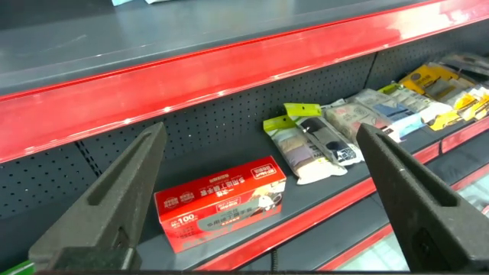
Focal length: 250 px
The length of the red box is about 9.3 inches.
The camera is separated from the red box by 17.4 inches.
